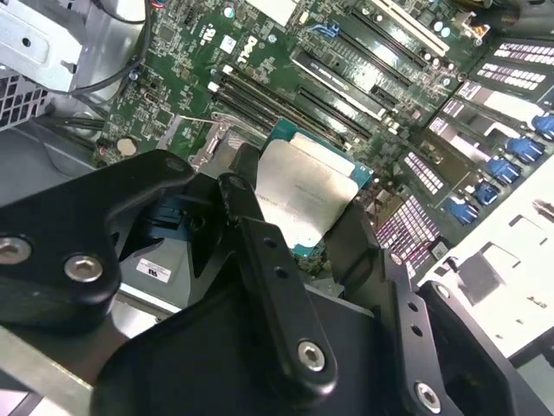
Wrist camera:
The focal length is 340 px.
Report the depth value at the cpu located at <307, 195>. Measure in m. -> 0.143
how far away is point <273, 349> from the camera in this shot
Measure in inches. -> 2.4
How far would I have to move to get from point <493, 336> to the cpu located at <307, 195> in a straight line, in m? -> 0.554
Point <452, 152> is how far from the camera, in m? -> 0.298
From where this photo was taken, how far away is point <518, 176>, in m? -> 0.239
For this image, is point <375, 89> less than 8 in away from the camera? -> no
